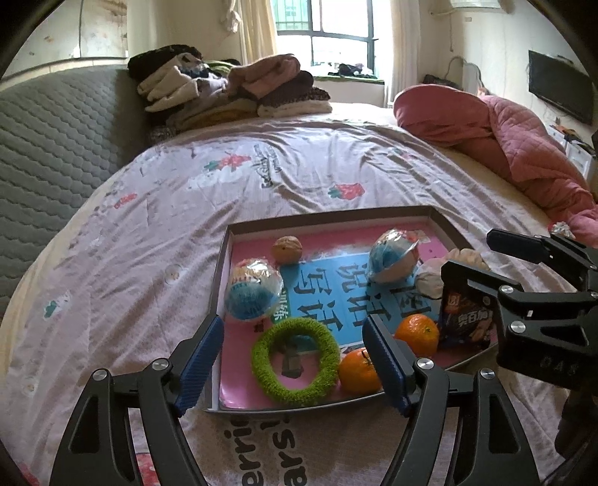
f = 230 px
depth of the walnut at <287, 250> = 25.9 cm.
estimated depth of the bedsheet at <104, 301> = 22.7 cm.
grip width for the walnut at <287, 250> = 3.5 cm.
